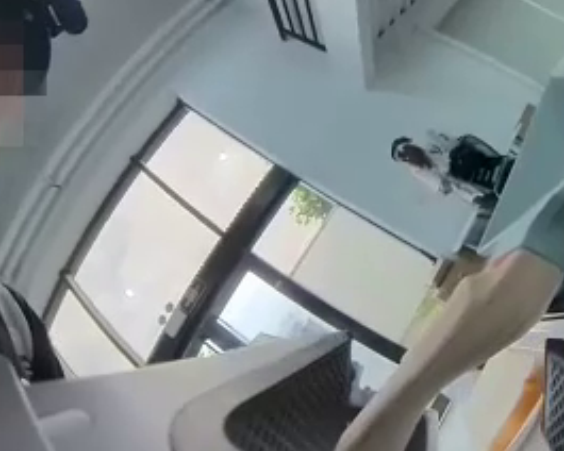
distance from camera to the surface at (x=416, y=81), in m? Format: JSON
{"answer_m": 2.92}
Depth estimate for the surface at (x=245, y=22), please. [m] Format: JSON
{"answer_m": 3.76}
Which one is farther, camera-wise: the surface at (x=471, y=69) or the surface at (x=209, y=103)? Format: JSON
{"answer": "surface at (x=209, y=103)"}
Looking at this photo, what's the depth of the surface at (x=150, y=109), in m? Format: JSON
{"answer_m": 3.86}
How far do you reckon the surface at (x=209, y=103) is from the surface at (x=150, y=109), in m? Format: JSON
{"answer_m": 0.75}
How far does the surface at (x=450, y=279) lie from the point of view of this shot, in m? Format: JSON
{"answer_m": 2.32}
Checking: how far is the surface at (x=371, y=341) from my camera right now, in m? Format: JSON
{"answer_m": 2.83}
